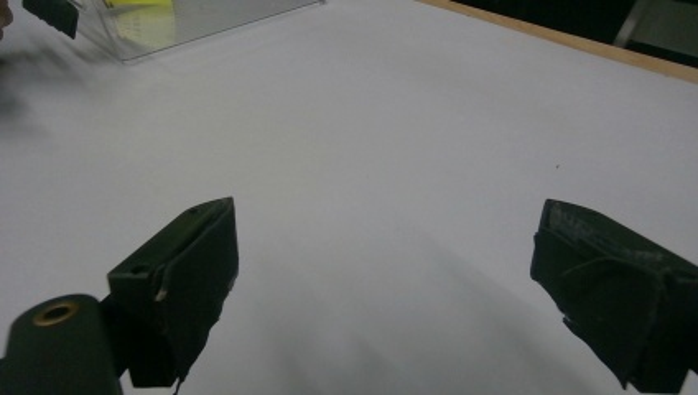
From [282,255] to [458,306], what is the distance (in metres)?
0.085

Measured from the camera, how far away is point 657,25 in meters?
1.183

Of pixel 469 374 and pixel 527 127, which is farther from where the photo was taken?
pixel 527 127

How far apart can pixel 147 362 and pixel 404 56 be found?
1.063 feet

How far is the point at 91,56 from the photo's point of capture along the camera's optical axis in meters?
0.325

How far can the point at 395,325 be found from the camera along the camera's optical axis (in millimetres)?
151

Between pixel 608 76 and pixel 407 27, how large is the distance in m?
0.195

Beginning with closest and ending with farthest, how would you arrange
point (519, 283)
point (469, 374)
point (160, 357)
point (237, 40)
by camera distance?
point (160, 357)
point (469, 374)
point (519, 283)
point (237, 40)

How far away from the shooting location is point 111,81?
11.54 inches

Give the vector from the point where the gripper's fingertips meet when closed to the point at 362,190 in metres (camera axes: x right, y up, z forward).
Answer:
(0.000, 0.011, 0.095)

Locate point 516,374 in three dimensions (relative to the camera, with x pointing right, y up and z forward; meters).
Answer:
(0.065, -0.068, 0.137)

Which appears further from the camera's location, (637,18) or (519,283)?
(637,18)

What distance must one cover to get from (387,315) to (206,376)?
7.5cm

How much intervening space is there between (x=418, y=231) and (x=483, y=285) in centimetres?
4.1

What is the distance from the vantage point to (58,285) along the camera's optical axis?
0.524 ft

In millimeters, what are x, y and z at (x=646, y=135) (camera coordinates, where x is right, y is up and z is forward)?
(209, 43, 249)

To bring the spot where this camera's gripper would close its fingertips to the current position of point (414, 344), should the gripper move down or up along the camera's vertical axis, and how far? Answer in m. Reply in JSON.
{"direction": "down", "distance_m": 0.053}

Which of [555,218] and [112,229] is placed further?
[112,229]

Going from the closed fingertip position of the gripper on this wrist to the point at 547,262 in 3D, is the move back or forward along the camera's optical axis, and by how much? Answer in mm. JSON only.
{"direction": "back", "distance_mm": 26}

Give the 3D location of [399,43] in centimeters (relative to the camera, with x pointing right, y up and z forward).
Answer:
(5.0, 15.1, 35.2)

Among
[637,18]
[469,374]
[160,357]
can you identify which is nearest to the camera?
[160,357]

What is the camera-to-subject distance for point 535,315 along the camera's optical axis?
155 millimetres

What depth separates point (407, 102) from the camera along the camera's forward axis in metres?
0.276

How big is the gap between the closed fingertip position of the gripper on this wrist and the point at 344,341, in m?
0.063

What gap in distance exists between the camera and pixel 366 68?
0.314m

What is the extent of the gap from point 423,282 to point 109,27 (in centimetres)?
32.3

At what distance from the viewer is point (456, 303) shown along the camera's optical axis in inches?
6.22
